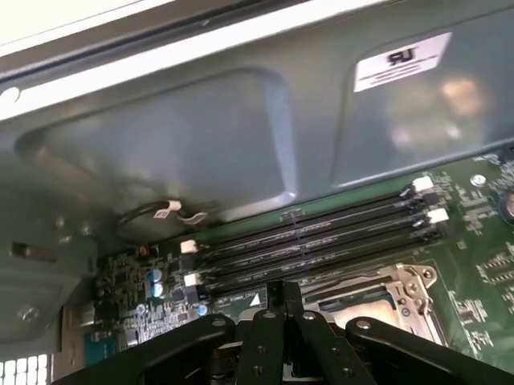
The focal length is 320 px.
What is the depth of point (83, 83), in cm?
7.4
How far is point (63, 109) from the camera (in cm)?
9.0
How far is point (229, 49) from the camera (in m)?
0.07
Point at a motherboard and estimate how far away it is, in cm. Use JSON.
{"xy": [411, 252], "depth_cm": 18.9}
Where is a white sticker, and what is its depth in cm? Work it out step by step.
Position in the image: (407, 60)
Edges: (355, 77), (444, 49)
Apparent span = sqrt((444 - 355)**2 + (77 - 49)**2) = 93 px
Physical span ~ 3.0 cm
Depth = focal length * physical span / apparent span = 320 * 3.0 / 93 = 10.3 cm
